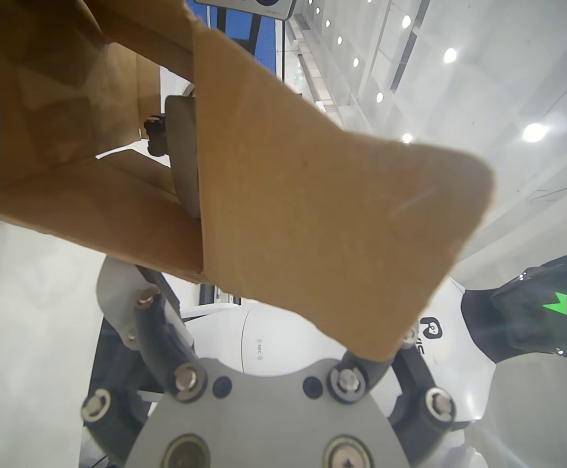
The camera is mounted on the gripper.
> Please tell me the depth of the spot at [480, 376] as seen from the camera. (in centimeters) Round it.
Looks like 30 cm.
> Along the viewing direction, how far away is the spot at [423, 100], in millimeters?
Roughly 3816 mm.
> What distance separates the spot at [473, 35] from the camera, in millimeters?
About 2756 mm.
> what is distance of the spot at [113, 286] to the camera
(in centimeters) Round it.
Estimated at 8 cm.
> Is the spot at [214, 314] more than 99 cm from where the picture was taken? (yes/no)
No
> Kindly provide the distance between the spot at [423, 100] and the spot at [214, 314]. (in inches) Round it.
Straight line: 208 in.
